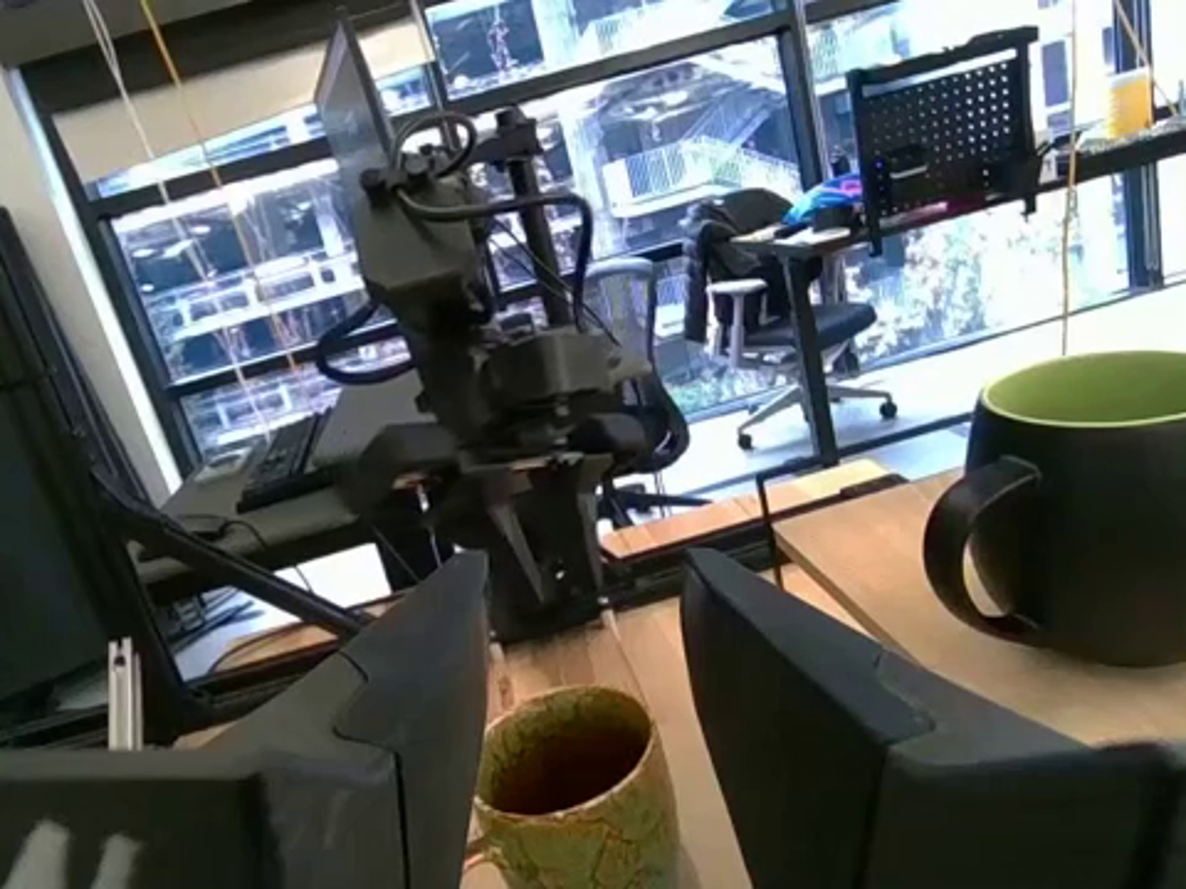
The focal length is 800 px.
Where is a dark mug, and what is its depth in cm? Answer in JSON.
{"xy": [1115, 507], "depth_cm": 27.6}
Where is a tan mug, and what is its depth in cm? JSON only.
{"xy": [571, 776], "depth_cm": 45.7}
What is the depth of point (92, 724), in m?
0.78
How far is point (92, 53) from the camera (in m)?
3.26
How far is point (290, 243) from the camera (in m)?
3.54
